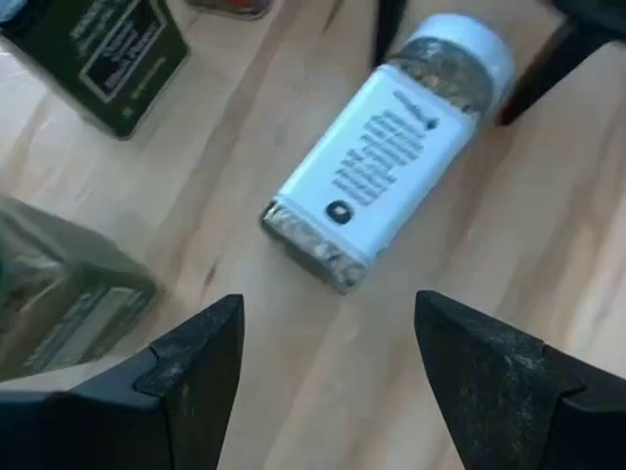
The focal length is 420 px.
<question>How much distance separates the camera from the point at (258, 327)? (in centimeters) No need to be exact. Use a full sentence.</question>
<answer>From the viewpoint of this photo, the point at (258, 327) is 18 cm away.</answer>
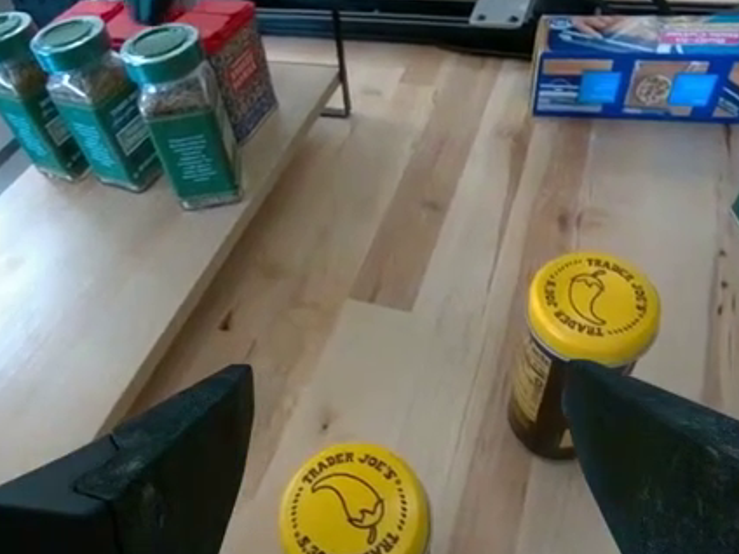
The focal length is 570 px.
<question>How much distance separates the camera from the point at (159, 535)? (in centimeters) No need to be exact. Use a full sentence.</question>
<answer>From the viewpoint of this photo, the point at (159, 535) is 7 cm away.</answer>
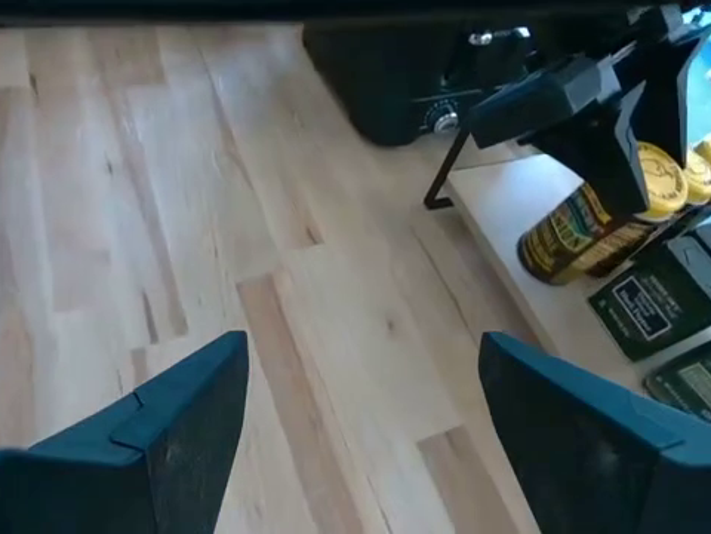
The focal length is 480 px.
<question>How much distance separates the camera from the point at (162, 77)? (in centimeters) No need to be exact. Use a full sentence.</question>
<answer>From the viewpoint of this photo, the point at (162, 77) is 49 cm away.</answer>
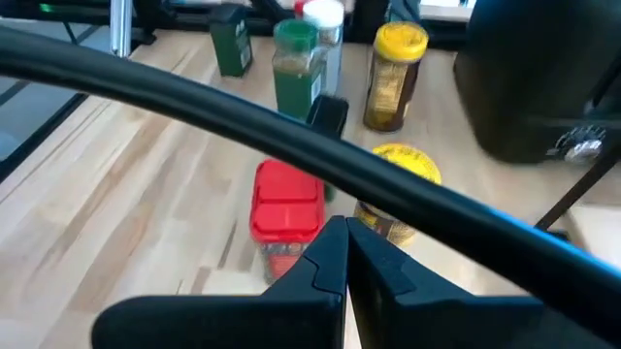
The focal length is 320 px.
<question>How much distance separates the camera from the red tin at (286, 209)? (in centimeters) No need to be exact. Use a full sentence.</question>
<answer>From the viewpoint of this photo, the red tin at (286, 209) is 20 cm away.</answer>
